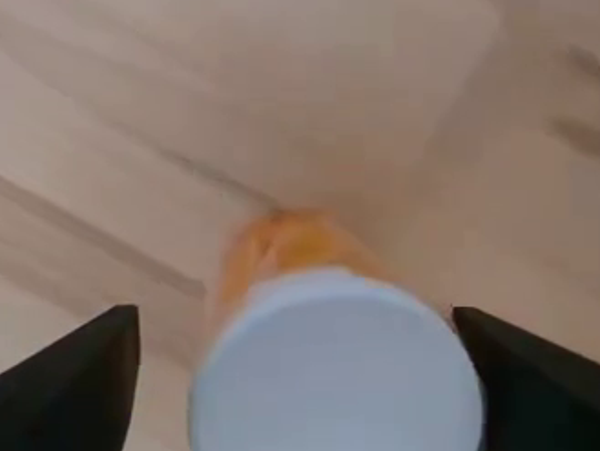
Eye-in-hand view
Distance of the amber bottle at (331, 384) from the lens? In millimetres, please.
The distance from the camera to the amber bottle at (331, 384) is 97 millimetres.
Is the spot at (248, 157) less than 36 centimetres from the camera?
Yes
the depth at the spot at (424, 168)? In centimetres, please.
The range from the camera to the spot at (424, 168) is 15.4 centimetres.
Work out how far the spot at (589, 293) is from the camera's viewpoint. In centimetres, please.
The spot at (589, 293) is at a depth of 16.7 centimetres.
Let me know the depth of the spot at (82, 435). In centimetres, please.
The estimated depth of the spot at (82, 435) from the camera is 7.5 centimetres.
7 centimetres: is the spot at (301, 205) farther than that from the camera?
Yes
